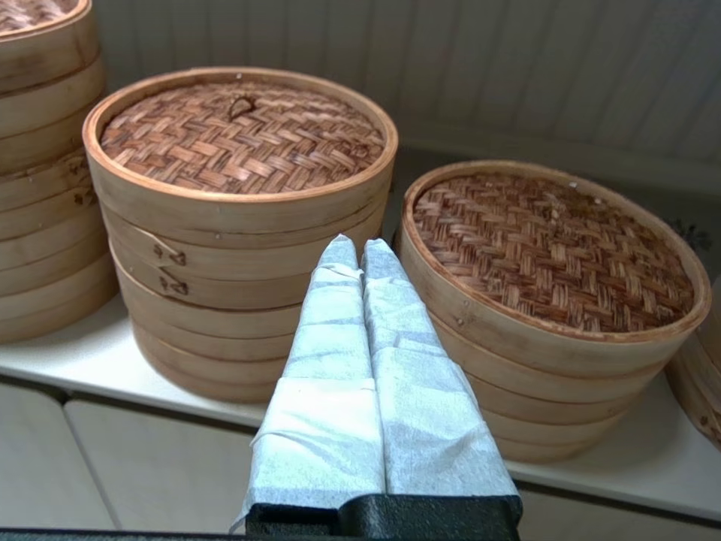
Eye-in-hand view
<question>Give me the depth of the surface at [164, 333].</question>
<answer>around 0.427 m</answer>
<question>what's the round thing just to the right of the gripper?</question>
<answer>it's a bamboo steamer with a woven lid on top.</answer>
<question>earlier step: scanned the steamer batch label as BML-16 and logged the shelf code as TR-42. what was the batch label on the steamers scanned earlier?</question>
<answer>BML-16</answer>
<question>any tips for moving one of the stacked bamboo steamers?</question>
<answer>support it from the bottom and keep it level so the stacked tiers don't slide apart.</answer>
<question>For the lid at [242, 135] and the surface at [583, 170], which is farther from the camera?</question>
<answer>the surface at [583, 170]</answer>
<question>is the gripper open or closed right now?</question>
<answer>closed, or very nearly</answer>
